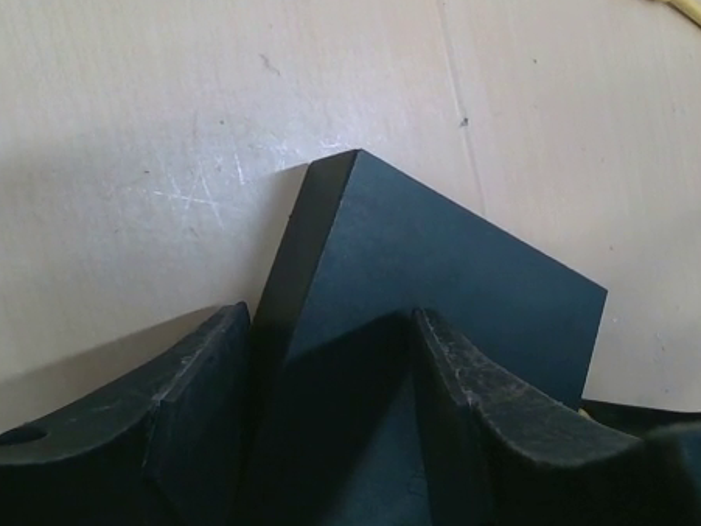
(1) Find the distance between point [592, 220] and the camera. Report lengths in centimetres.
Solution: About 22 cm.
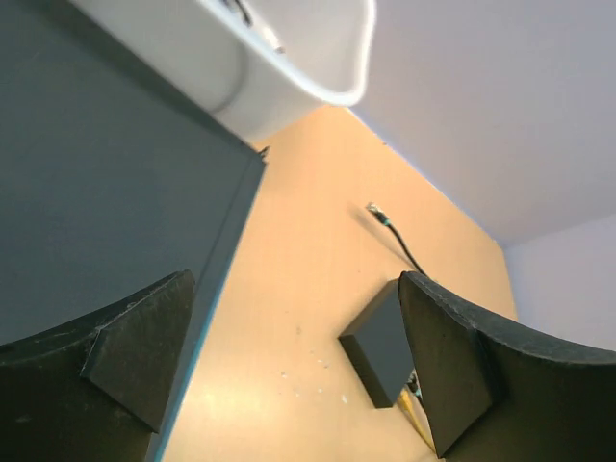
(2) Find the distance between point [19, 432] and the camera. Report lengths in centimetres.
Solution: About 6 cm.
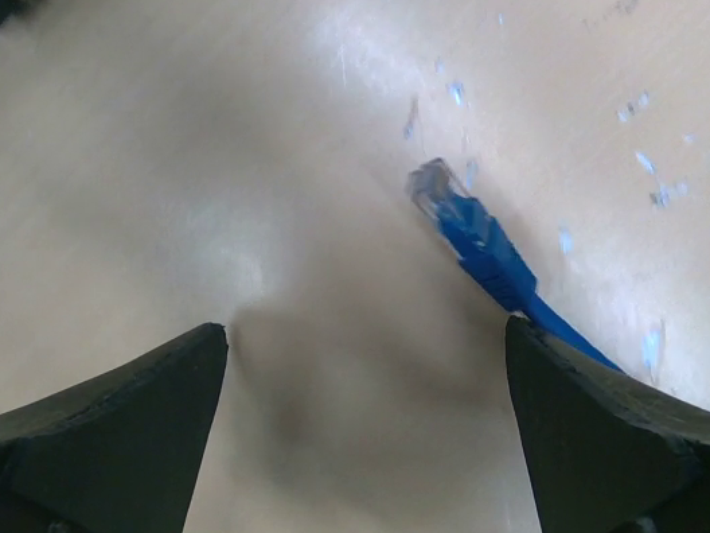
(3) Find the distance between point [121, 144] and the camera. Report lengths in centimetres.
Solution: About 15 cm.
